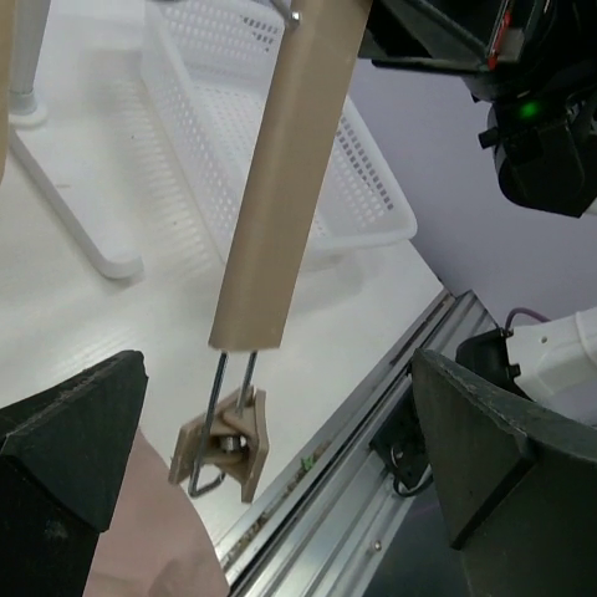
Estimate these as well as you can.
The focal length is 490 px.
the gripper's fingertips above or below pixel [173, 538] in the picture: above
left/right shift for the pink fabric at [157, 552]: 10 cm left
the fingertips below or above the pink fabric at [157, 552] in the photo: above
